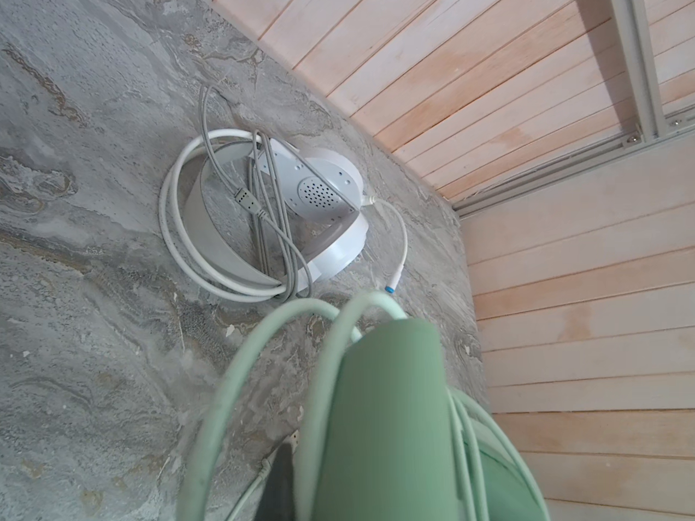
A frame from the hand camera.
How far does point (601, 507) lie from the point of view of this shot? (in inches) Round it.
Roughly 27 in.
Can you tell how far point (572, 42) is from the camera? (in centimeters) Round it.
Roughly 60 cm.
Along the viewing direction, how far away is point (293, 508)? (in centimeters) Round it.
Roughly 7 cm.
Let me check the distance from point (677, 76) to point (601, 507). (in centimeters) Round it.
Roughly 69 cm.
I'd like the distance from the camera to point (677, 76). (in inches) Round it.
Roughly 26 in.
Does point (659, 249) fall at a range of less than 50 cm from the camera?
No.
